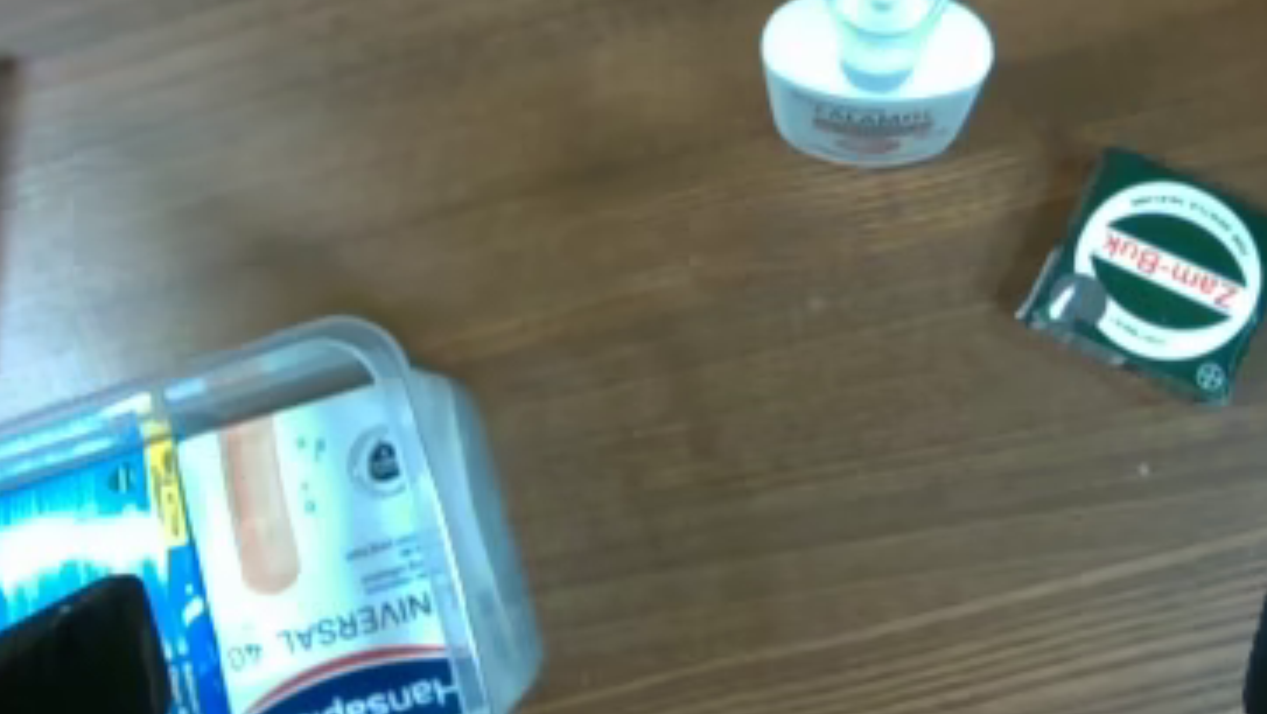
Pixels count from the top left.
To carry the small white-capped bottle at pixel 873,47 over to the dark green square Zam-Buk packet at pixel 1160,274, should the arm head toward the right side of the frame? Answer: yes
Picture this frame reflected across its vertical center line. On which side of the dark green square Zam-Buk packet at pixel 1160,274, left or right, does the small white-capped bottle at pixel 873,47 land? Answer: right
